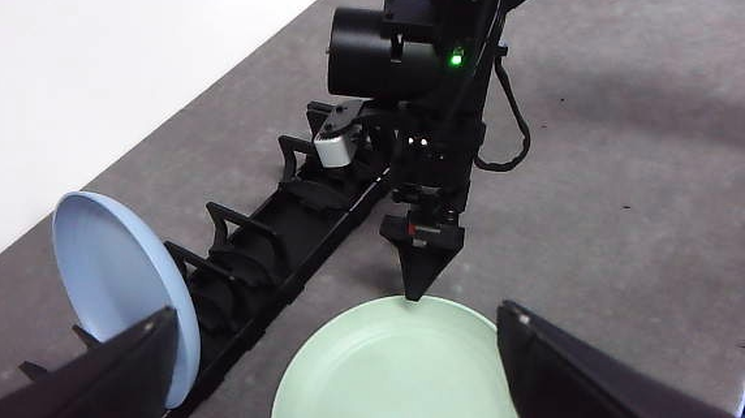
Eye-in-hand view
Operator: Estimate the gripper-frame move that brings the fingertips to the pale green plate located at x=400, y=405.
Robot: Right: 49 mm, down: 242 mm, forward: 268 mm.
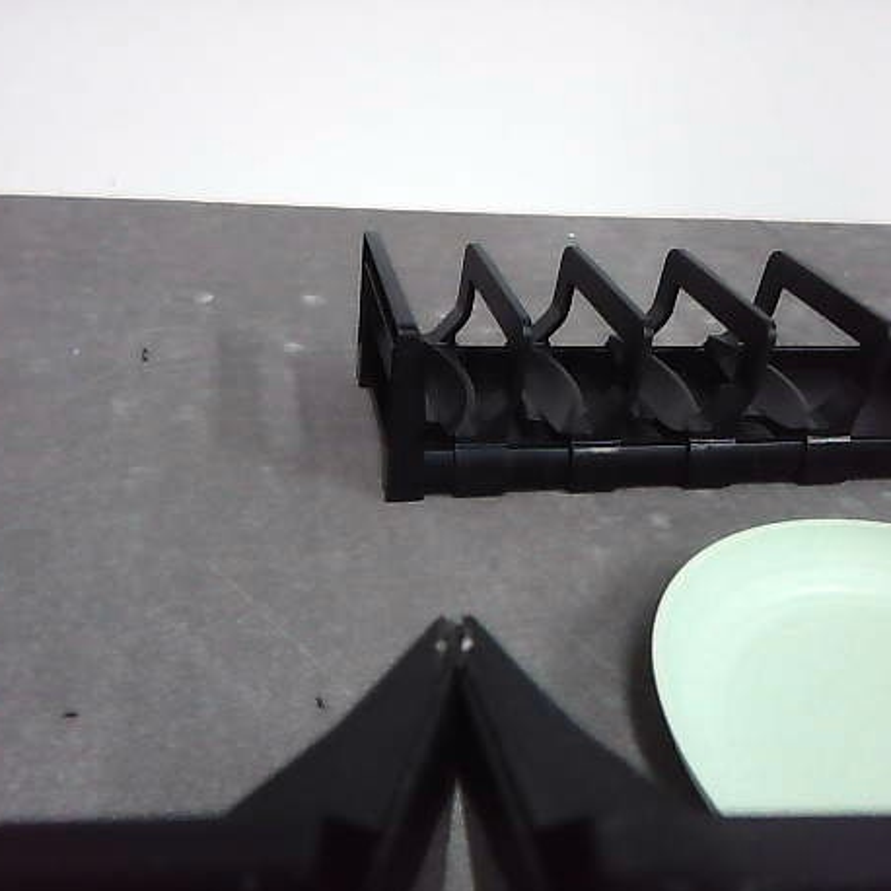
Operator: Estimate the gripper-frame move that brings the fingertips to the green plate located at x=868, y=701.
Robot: Right: 137 mm, down: 104 mm, forward: 134 mm.
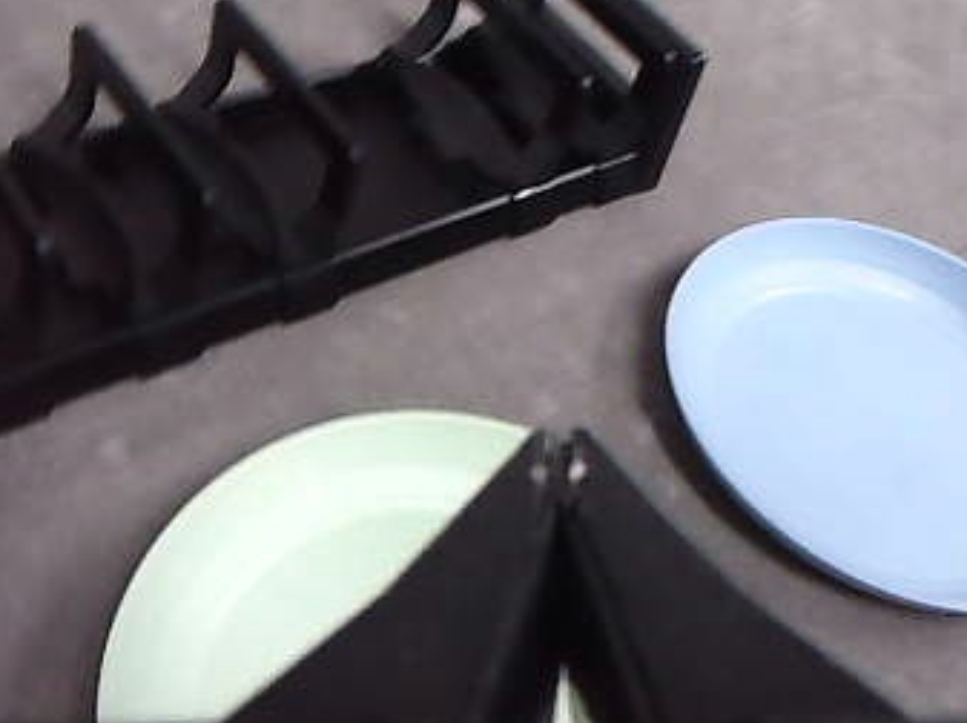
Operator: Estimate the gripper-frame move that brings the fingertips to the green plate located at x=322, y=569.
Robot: Left: 78 mm, down: 192 mm, forward: 250 mm.
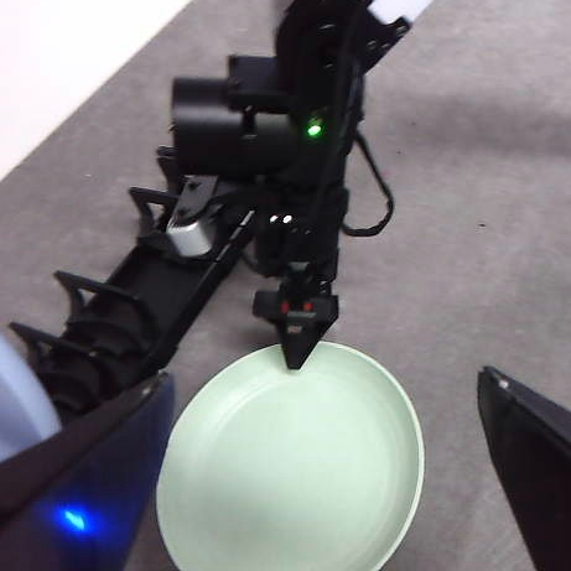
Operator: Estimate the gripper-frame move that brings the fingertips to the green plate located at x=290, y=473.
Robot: Left: 28 mm, down: 221 mm, forward: 234 mm.
